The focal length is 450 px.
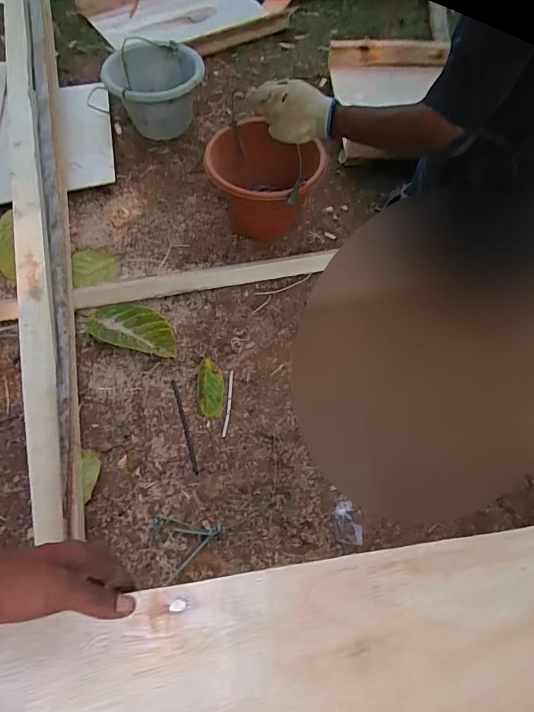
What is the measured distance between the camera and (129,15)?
1.59 metres

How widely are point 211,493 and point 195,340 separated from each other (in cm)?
31.4

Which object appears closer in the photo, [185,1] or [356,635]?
[356,635]

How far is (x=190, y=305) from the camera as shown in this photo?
0.96 meters

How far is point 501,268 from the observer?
81.5 centimetres

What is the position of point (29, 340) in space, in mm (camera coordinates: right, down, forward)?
(-420, -28, 791)

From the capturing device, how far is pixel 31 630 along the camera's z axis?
362 millimetres

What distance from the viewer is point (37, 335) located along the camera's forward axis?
31.61 inches

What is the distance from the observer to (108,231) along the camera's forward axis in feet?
3.51

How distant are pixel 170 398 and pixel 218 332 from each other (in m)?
0.17

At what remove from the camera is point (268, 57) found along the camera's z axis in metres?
1.58

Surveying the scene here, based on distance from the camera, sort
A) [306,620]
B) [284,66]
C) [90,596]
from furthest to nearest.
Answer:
[284,66] > [306,620] > [90,596]

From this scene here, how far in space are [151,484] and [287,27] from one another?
1.56 meters

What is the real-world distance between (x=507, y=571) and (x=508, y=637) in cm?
7.5

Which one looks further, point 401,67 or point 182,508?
point 401,67

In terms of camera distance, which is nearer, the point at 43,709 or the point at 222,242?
the point at 43,709

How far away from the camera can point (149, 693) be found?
37.5 centimetres

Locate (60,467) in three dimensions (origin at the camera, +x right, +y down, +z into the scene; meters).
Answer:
(-0.333, 0.180, 0.721)

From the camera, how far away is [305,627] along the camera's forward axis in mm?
450

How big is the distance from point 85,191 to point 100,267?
0.21 meters

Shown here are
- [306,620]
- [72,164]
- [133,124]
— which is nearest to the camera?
[306,620]

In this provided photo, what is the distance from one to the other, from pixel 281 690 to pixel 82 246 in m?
0.93

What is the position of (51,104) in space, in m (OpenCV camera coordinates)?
(-0.589, -0.687, 1.221)
